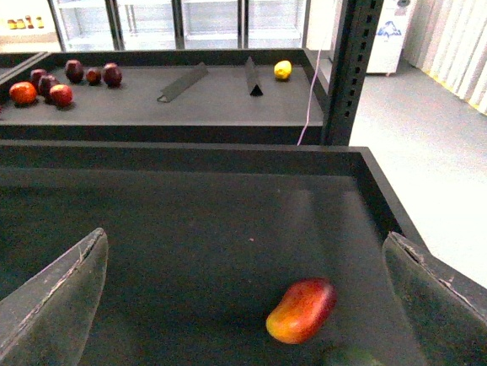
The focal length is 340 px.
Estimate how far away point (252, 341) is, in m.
0.469
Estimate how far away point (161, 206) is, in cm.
72.6
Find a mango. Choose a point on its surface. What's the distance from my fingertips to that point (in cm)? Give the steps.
Where the fingertips would meet: pixel (243, 243), depth ≈ 10.0 cm
Mango: pixel (302, 309), depth ≈ 46.0 cm
Ahead = object depth − fingertip depth = 46.0 − 10.0 = 36.0 cm
Right of the fingertips ≈ 10.9 cm
Down from the fingertips ≈ 17.3 cm
Distance = √(ahead² + right² + down²) = √(36.0² + 10.9² + 17.3²) = 41.4 cm
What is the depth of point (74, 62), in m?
1.352
